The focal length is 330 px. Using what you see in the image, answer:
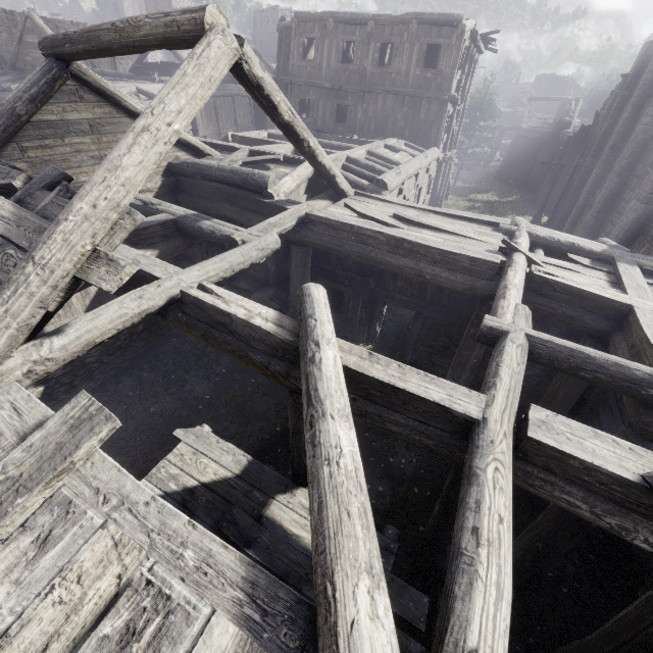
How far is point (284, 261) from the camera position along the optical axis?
9.77 m

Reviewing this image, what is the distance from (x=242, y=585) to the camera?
2.10 meters

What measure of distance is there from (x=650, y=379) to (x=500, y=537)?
321 centimetres

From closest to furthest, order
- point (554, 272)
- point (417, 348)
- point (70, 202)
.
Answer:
point (70, 202) < point (554, 272) < point (417, 348)

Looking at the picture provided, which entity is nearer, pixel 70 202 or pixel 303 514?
pixel 70 202

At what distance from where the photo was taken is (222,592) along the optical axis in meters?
2.07

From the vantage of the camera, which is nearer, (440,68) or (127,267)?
(127,267)

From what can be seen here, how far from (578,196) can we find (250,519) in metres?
28.5

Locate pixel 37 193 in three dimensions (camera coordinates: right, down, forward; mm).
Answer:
(-4032, -1856, 4551)

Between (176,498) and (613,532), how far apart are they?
5.75 meters

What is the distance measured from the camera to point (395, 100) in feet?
56.7

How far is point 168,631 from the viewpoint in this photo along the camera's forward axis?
183 cm

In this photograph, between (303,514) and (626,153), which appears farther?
(626,153)

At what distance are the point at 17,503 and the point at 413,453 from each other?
860cm

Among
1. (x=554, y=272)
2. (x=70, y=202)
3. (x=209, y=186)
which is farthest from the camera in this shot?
(x=209, y=186)

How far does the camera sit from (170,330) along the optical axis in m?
11.8

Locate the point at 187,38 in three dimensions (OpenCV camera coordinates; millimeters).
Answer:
(-1953, -4042, 4578)

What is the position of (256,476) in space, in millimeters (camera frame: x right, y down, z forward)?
(-1224, 2636, 5719)

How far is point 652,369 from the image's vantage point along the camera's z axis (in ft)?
13.1

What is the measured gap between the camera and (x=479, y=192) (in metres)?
33.4

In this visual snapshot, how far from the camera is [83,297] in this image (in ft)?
28.1

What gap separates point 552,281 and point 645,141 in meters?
14.6

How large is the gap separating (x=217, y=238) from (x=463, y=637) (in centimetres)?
657
